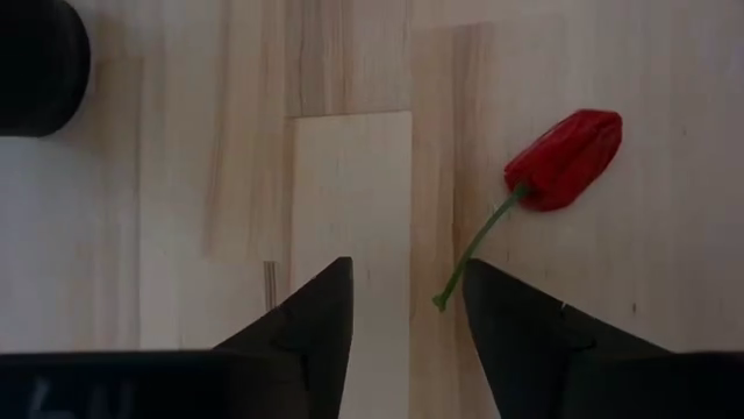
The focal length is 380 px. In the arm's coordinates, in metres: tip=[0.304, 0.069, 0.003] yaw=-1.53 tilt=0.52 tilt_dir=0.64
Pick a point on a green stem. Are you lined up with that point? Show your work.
Green stem: at (481, 235)
Where the gripper would land: (418, 275)
Error right in the picture ≈ 0.020 m
Error up in the picture ≈ 0.012 m
Picture right, in the arm's axes = (cos(yaw), sin(yaw)) = (cos(-1.53), sin(-1.53)) = (0.041, -0.999)
Picture up, in the arm's axes = (-sin(yaw), cos(yaw)) = (0.999, 0.041)
Move = error right · picture right + error up · picture up = 0.020 · (0.041, -0.999) + 0.012 · (0.999, 0.041) = (0.013, -0.019) m
Target = tip + move = (0.304, 0.069) + (0.013, -0.019) = (0.317, 0.050) m
Distance to move = √(0.013² + (-0.019)²) = 0.023 m
Lined up (within 0.02 m)? 0.023 ≥ 0.02, so no
